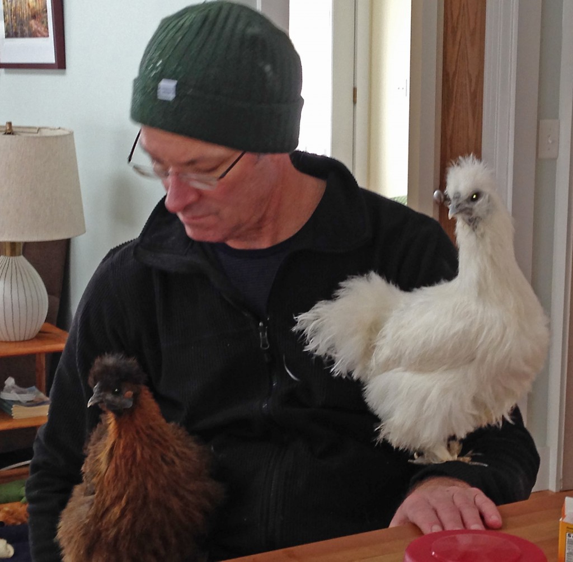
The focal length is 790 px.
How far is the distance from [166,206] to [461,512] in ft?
1.70

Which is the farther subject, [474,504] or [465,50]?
[465,50]

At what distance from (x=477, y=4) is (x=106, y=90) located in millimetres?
1283

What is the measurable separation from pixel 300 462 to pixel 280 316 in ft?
0.64

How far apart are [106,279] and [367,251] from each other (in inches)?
14.8

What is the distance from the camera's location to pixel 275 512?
1.03 metres

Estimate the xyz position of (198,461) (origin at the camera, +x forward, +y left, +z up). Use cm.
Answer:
(95, 11, -22)

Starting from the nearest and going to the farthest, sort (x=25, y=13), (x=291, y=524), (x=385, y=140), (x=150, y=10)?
(x=291, y=524)
(x=150, y=10)
(x=25, y=13)
(x=385, y=140)

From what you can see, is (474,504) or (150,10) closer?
(474,504)

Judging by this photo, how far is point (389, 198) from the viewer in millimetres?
1207

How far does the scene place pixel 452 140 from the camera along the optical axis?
9.14 ft

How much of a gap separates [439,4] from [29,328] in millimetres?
1746

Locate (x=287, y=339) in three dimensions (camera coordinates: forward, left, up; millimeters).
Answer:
(1063, -2, -78)

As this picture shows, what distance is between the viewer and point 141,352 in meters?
1.15

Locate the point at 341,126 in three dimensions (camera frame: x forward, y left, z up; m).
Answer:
(3.99, -0.27, 0.78)

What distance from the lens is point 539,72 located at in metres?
2.69

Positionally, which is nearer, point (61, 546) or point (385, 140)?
point (61, 546)

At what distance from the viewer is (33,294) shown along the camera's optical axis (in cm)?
256

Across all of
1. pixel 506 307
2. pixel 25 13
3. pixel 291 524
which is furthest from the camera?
pixel 25 13

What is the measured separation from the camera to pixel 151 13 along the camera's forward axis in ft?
7.77

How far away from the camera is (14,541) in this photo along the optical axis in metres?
2.04

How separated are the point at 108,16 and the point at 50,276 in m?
0.99

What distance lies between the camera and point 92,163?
2.87 meters
